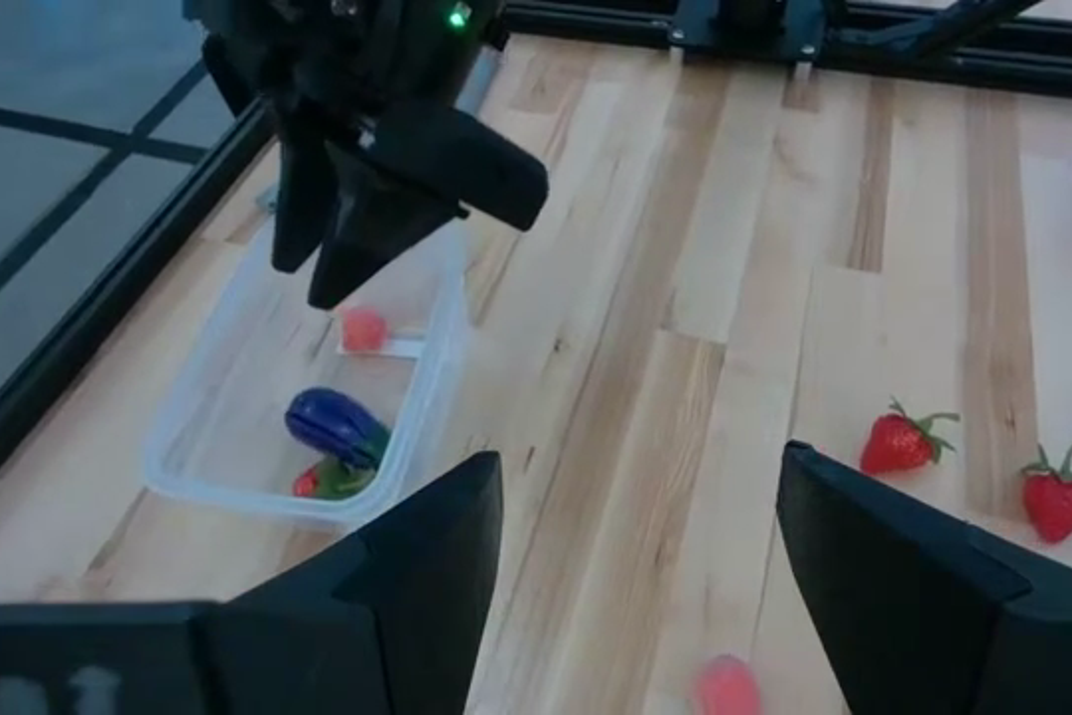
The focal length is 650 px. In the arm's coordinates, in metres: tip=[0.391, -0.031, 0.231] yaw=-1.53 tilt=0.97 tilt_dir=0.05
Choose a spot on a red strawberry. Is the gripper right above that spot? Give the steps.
Red strawberry: at (1067, 497)
Spot straight below the gripper: (610, 699)
Error right in the image ≈ 0.224 m
Error up in the image ≈ 0.081 m
Image right, in the arm's axes = (cos(yaw), sin(yaw)) = (cos(-1.53), sin(-1.53)) = (0.041, -0.999)
Image up, in the arm's axes = (-sin(yaw), cos(yaw)) = (0.999, 0.041)
Move = error right × image right + error up × image up = 0.224 × (0.041, -0.999) + 0.081 × (0.999, 0.041) = (0.090, -0.220) m
Target = tip + move = (0.391, -0.031) + (0.090, -0.220) = (0.481, -0.251) m
Length of the move = √(0.090² + (-0.220)²) = 0.238 m
Lined up (within 0.02 m)? 0.238 ≥ 0.02, so no
